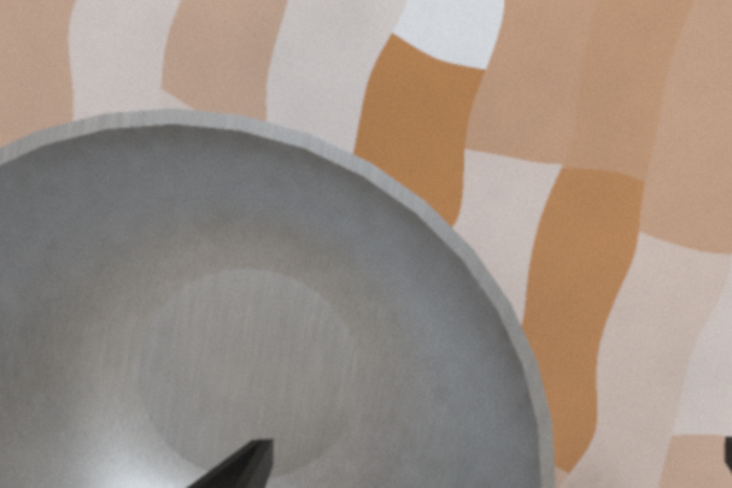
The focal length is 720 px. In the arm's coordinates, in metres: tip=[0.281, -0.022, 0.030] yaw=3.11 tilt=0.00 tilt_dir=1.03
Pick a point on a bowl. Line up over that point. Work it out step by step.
Bowl: at (199, 342)
Spot straight below the gripper: (478, 325)
Gap right in the picture: about -0.074 m
Gap up in the picture: about -0.015 m
Picture right, in the arm's axes = (cos(yaw), sin(yaw)) = (cos(3.11), sin(3.11)) = (-1.000, 0.032)
Picture up, in the arm's axes = (-sin(yaw), cos(yaw)) = (-0.032, -1.000)
Move = gap right * picture right + gap up * picture up = -0.074 * (-1.000, 0.032) + (-0.015) * (-0.032, -1.000) = (0.074, 0.013) m
New position = tip + move = (0.281, -0.022) + (0.074, 0.013) = (0.355, -0.009) m
Length of the move = sqrt(0.074^2 + 0.013^2) = 0.075 m
Lined up before the move (within 0.02 m)? 0.075 >= 0.02, so no
